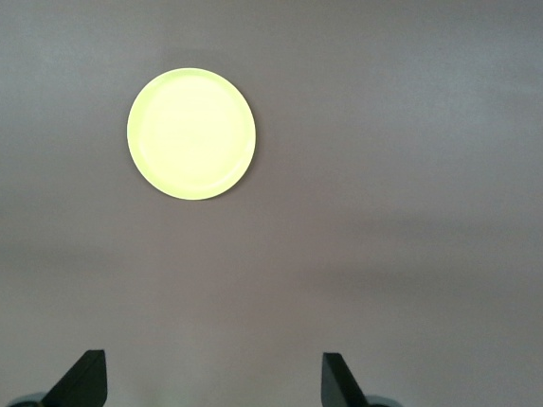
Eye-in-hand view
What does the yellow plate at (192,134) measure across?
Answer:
18.5 cm
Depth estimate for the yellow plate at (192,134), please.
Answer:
53.9 cm
